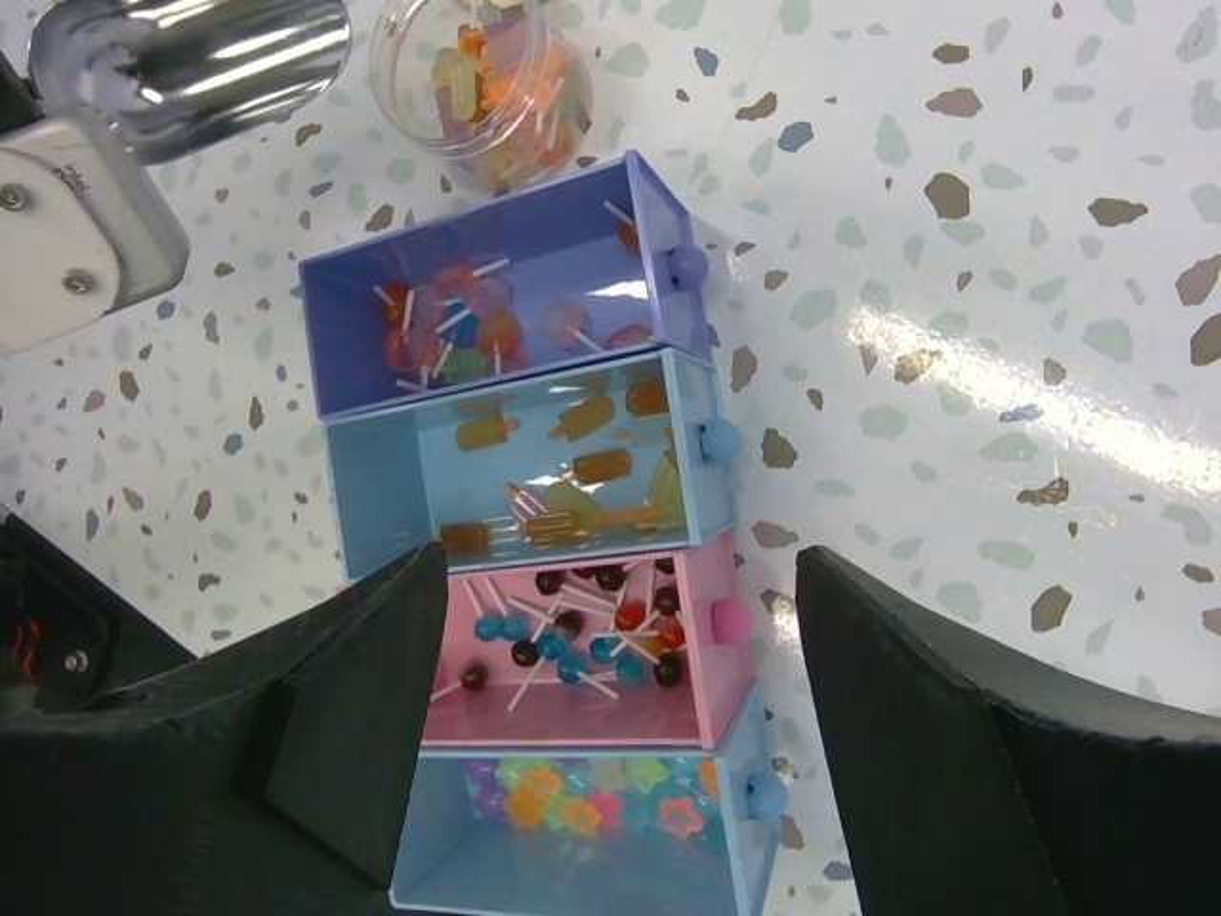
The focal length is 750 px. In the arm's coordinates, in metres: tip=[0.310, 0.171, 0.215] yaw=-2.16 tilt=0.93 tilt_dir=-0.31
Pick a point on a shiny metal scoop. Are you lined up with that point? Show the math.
Shiny metal scoop: at (187, 75)
Spot straight below the gripper: (776, 512)
Offset right in the picture ~ -0.194 m
Offset up in the picture ~ 0.164 m
Picture right, in the arm's axes = (cos(yaw), sin(yaw)) = (cos(-2.16), sin(-2.16)) = (-0.556, -0.831)
Picture up, in the arm's axes = (-sin(yaw), cos(yaw)) = (0.831, -0.556)
Move = offset right * picture right + offset up * picture up = -0.194 * (-0.556, -0.831) + 0.164 * (0.831, -0.556) = (0.244, 0.070) m
Target = tip + move = (0.310, 0.171) + (0.244, 0.070) = (0.554, 0.241) m
Length of the move = sqrt(0.244**2 + 0.070**2) = 0.254 m
Lined up (within 0.02 m)? 0.254 >= 0.02, so no
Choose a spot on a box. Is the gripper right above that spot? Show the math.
Box: at (565, 243)
Spot straight below the gripper: (776, 512)
Offset right in the picture ~ -0.098 m
Offset up in the picture ~ 0.127 m
Picture right, in the arm's axes = (cos(yaw), sin(yaw)) = (cos(-2.16), sin(-2.16)) = (-0.556, -0.831)
Picture up, in the arm's axes = (-sin(yaw), cos(yaw)) = (0.831, -0.556)
Move = offset right * picture right + offset up * picture up = -0.098 * (-0.556, -0.831) + 0.127 * (0.831, -0.556) = (0.160, 0.011) m
Target = tip + move = (0.310, 0.171) + (0.160, 0.011) = (0.470, 0.182) m
Length of the move = sqrt(0.160**2 + 0.011**2) = 0.160 m
Lined up (within 0.02 m)? 0.160 >= 0.02, so no
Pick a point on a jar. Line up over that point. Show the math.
Jar: at (481, 81)
Spot straight below the gripper: (776, 512)
Offset right in the picture ~ -0.127 m
Offset up in the picture ~ 0.198 m
Picture right, in the arm's axes = (cos(yaw), sin(yaw)) = (cos(-2.16), sin(-2.16)) = (-0.556, -0.831)
Picture up, in the arm's axes = (-sin(yaw), cos(yaw)) = (0.831, -0.556)
Move = offset right * picture right + offset up * picture up = -0.127 * (-0.556, -0.831) + 0.198 * (0.831, -0.556) = (0.235, -0.005) m
Target = tip + move = (0.310, 0.171) + (0.235, -0.005) = (0.545, 0.166) m
Length of the move = sqrt(0.235**2 + (-0.005)**2) = 0.235 m
Lined up to begin with (within 0.02 m)? 0.235 >= 0.02, so no
